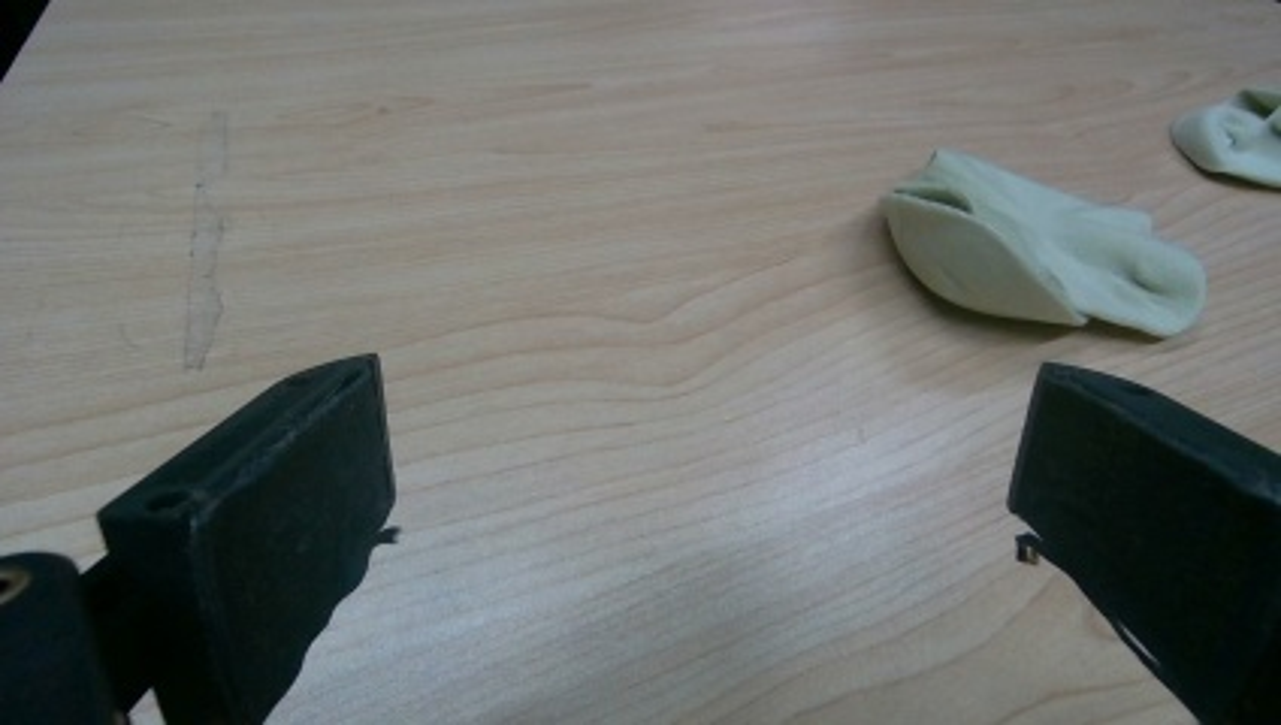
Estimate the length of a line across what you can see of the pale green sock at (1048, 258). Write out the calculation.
Real size ≈ 10.2 cm
Edge pixels: (882, 203), (1201, 309)
Size in the image = √((1201 - 882)² + (309 - 203)²) = 336 px
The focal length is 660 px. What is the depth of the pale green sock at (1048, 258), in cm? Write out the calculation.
Distance from the camera = focal length × real size / size in the image = 660 × 10.2 / 336 = 20.0 cm
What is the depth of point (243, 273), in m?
0.20
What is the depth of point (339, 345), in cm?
17.9
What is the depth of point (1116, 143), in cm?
30.4
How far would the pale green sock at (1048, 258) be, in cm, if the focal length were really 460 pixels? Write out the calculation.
Distance from the camera = focal length × real size / size in the image = 460 × 10.2 / 336 = 14.0 cm
